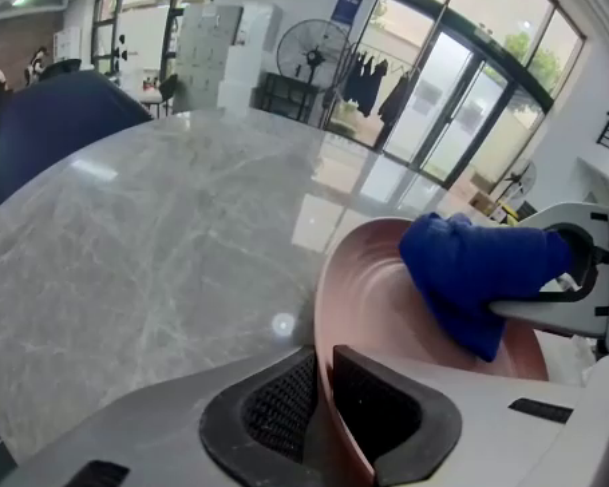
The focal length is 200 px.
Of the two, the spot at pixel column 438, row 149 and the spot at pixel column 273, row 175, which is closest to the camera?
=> The spot at pixel column 273, row 175
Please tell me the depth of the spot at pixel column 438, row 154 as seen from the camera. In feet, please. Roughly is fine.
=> 10 feet
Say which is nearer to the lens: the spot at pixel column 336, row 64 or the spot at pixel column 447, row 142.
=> The spot at pixel column 336, row 64
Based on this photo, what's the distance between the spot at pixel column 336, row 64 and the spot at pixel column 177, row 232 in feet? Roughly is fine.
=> 10 feet
